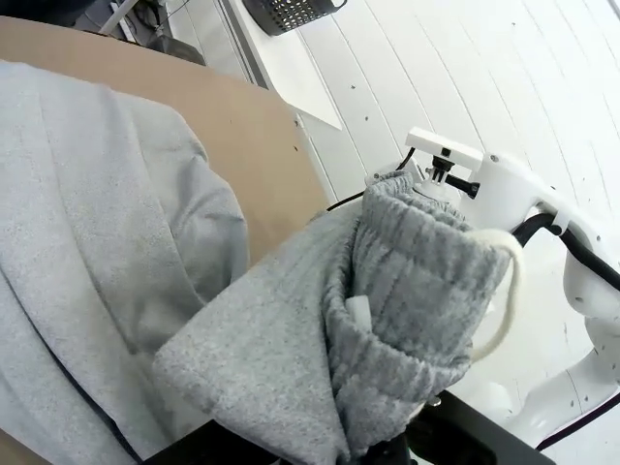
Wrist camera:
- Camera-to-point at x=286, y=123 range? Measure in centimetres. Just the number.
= 71.0
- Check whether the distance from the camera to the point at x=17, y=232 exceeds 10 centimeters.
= yes
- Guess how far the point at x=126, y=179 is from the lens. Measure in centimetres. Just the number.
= 27.7
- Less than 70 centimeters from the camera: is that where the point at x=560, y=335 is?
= no
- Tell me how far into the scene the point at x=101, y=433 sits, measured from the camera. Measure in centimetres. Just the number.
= 17.0
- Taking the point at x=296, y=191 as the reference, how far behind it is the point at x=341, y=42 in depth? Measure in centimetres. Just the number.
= 90.3
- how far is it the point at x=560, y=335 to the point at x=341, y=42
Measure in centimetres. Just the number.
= 194.1
